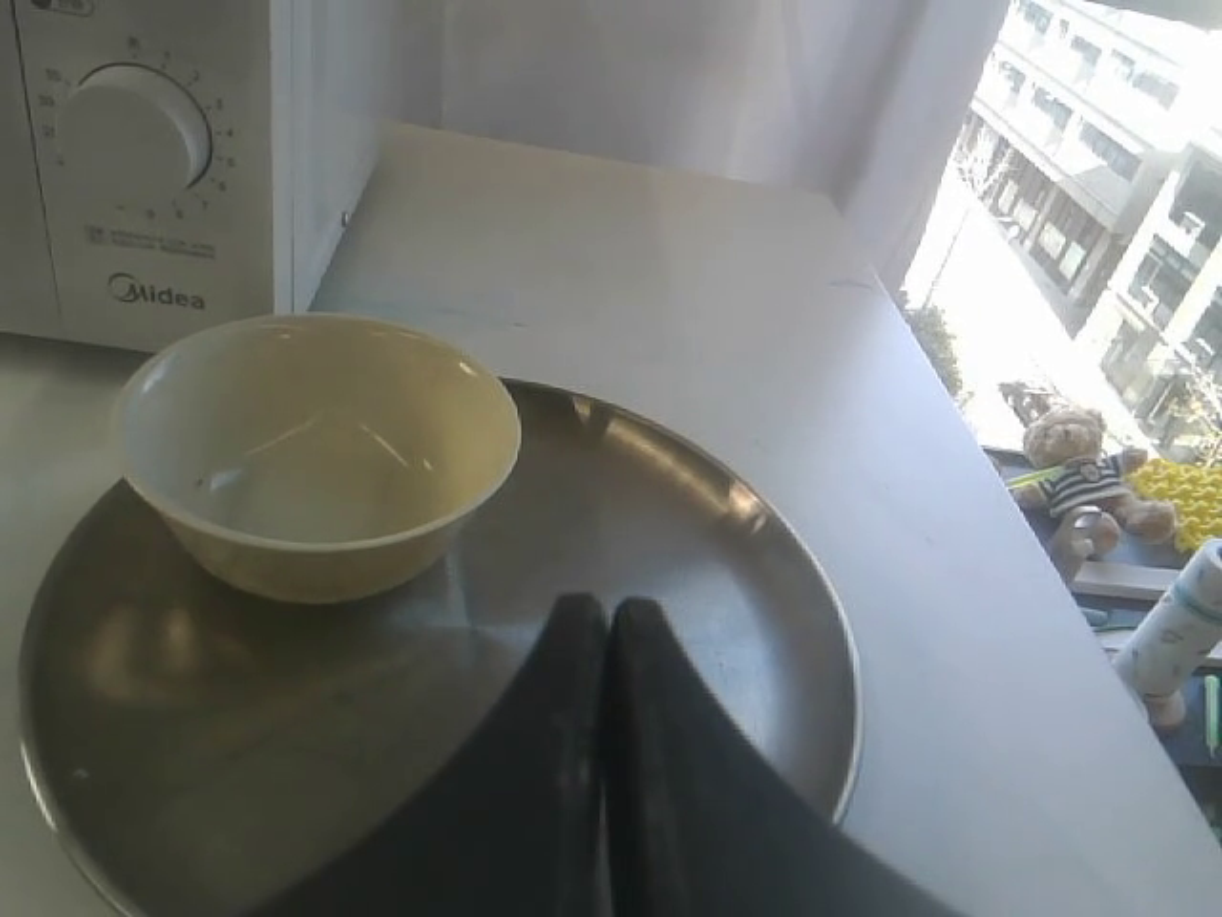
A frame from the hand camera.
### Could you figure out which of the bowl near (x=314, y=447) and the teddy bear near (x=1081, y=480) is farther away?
It would be the teddy bear.

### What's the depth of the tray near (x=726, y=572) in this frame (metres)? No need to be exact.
About 0.36 metres.

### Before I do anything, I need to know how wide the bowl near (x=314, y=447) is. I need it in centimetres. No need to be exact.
Maybe 12 centimetres.

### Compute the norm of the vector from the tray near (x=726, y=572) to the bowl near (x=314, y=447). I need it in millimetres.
I get 170 millimetres.

